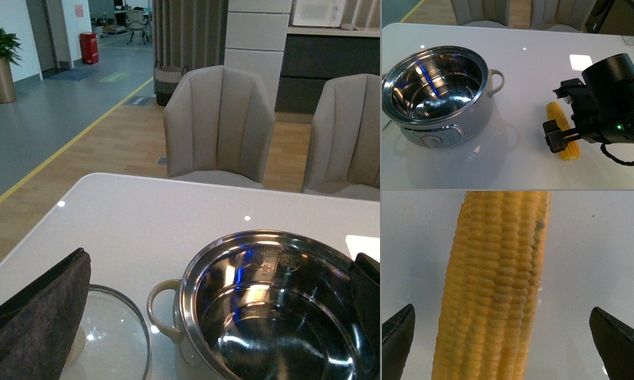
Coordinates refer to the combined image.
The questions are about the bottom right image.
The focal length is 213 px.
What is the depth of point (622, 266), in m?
0.136
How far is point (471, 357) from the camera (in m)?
0.091
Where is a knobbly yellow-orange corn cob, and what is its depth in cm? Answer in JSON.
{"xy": [495, 241], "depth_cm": 8.9}
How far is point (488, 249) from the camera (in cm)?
9.0
